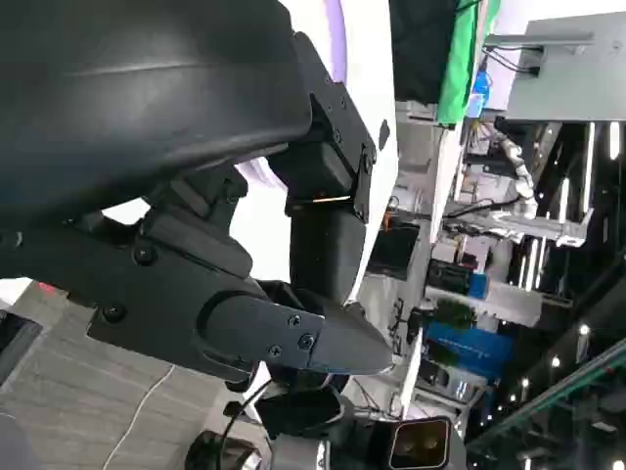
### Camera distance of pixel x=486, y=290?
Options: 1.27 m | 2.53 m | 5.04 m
5.04 m

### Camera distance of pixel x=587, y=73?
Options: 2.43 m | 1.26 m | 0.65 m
1.26 m

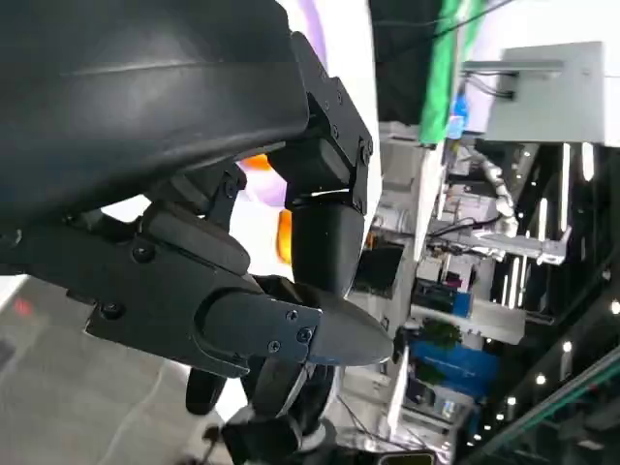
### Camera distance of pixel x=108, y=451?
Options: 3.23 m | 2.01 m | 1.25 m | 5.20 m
1.25 m

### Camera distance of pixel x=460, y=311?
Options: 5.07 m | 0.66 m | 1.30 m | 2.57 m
5.07 m

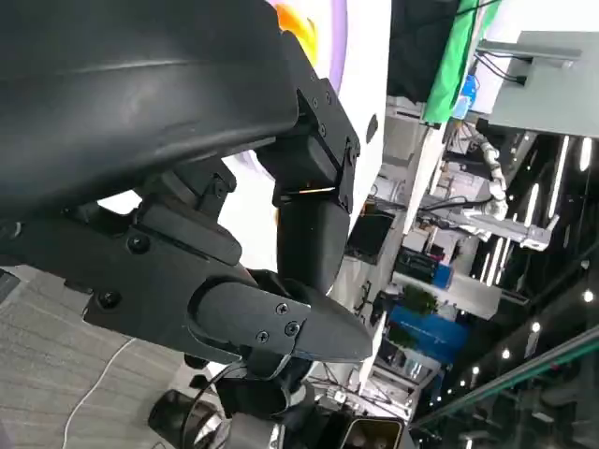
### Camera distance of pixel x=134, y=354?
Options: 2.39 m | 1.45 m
1.45 m

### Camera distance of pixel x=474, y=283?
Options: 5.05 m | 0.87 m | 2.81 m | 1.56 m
5.05 m

